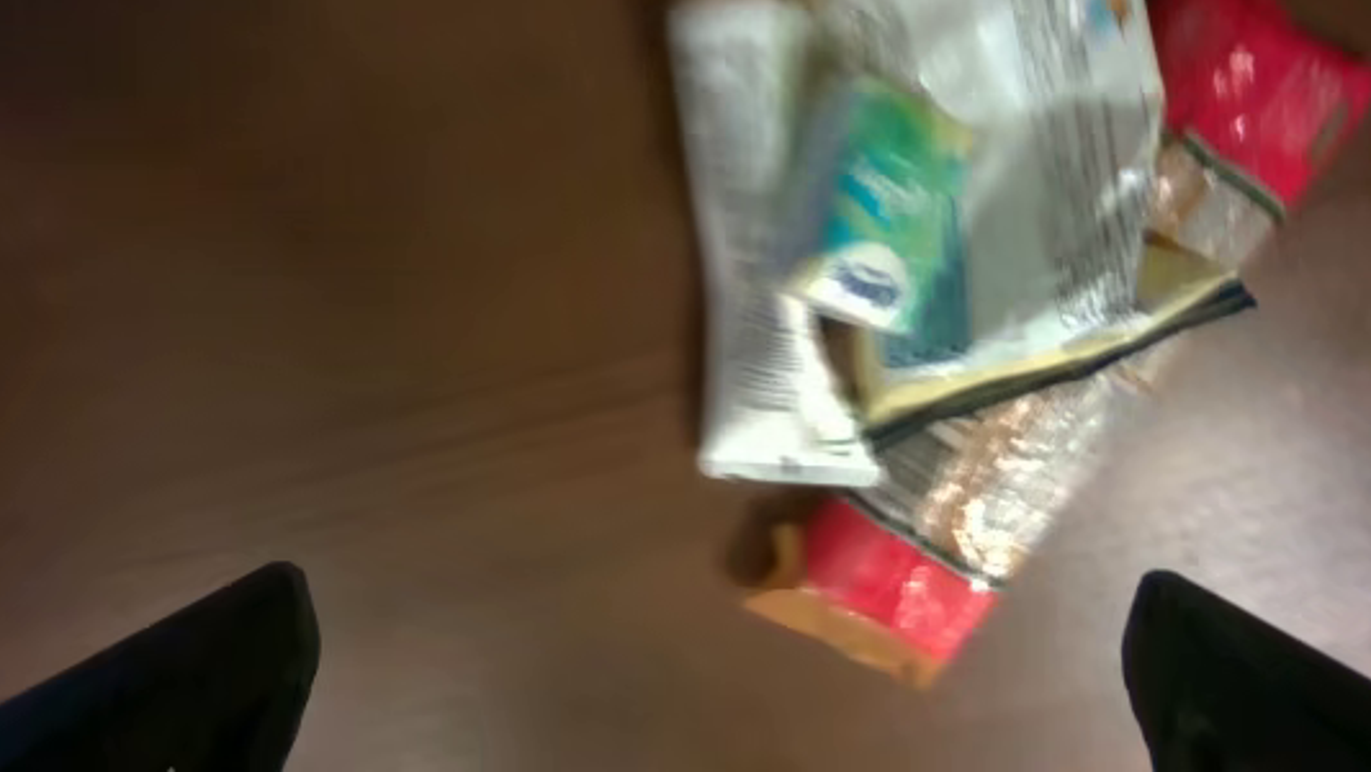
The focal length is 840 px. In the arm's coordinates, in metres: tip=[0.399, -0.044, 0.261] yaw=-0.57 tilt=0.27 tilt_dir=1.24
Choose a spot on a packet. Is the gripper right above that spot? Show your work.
Packet: pixel (780, 423)
Spot straight below the gripper: (761, 302)
Gap right in the image ≈ 0.008 m
Gap up in the image ≈ -0.050 m
Image right, in the arm's axes = (cos(yaw), sin(yaw)) = (cos(-0.57), sin(-0.57)) = (0.842, -0.540)
Image up, in the arm's axes = (-sin(yaw), cos(yaw)) = (0.540, 0.842)
Move = gap right × image right + gap up × image up = 0.008 × (0.842, -0.540) + (-0.050) × (0.540, 0.842) = (-0.020, -0.046) m
Target = tip + move = (0.399, -0.044) + (-0.020, -0.046) = (0.379, -0.090) m
Length of the move = √((-0.020)² + (-0.046)²) = 0.050 m
Lined up (within 0.02 m)? 0.050 ≥ 0.02, so no
